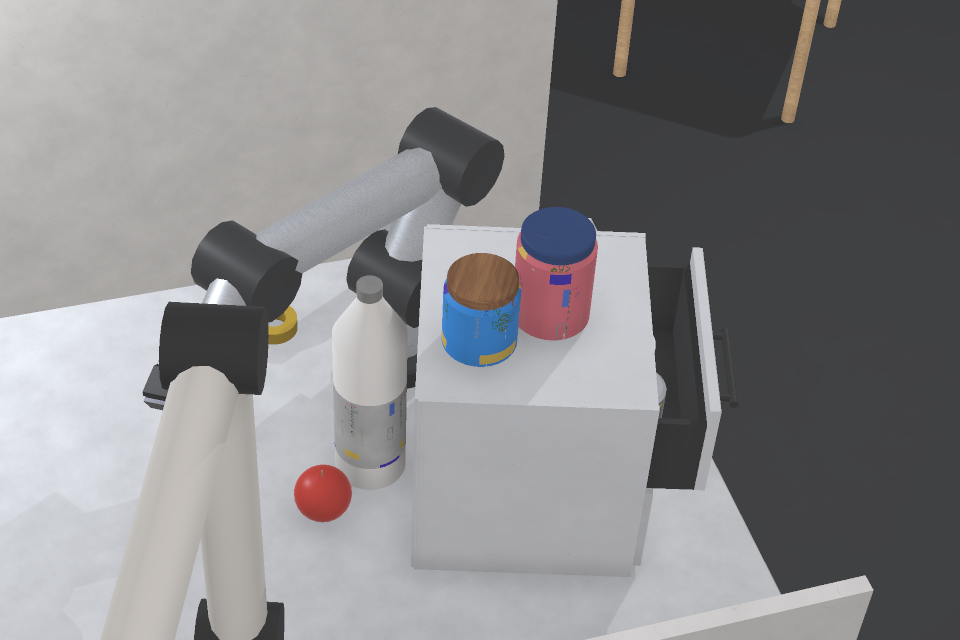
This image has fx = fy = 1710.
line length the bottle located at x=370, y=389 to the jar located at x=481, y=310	0.24 metres
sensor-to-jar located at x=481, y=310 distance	1.80 metres
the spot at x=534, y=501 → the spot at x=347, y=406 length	0.25 metres
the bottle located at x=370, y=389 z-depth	1.99 metres
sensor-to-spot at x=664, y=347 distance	2.10 metres
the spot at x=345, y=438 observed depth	2.07 metres
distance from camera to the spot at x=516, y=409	1.83 metres
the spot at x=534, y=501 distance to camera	1.94 metres
